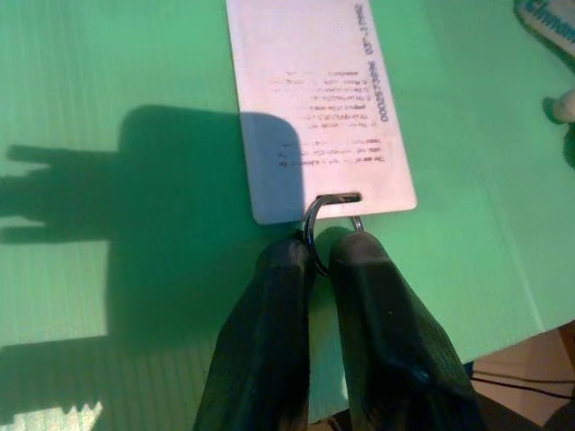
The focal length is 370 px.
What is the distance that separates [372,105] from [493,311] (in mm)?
84

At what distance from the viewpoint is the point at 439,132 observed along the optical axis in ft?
0.442

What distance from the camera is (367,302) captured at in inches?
2.72

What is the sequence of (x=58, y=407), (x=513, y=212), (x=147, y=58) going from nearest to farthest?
1. (x=58, y=407)
2. (x=147, y=58)
3. (x=513, y=212)

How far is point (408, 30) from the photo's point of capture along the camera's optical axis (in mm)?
138

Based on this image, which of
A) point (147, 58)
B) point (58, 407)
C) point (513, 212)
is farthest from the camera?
point (513, 212)

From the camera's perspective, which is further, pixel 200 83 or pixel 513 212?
pixel 513 212

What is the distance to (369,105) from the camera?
0.121 metres

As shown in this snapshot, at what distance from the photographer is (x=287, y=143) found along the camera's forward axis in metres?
0.109

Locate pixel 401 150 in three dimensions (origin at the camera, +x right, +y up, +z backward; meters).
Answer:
(0.037, 0.022, -0.122)

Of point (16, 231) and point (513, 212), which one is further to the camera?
point (513, 212)

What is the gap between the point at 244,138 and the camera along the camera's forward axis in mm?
106

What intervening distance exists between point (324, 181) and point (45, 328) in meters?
0.081

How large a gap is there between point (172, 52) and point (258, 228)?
59mm

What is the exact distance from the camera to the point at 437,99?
0.137 meters

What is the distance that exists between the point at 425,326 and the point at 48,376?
0.084 metres

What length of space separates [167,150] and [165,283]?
0.037 m

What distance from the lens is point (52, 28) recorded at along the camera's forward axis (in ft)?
0.334

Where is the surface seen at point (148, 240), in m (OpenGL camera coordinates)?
(-0.038, -0.006, -0.097)

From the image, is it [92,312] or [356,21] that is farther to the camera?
[356,21]

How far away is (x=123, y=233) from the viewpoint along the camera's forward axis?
9.6 centimetres

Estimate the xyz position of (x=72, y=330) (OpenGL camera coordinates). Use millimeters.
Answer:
(-53, -27, -88)
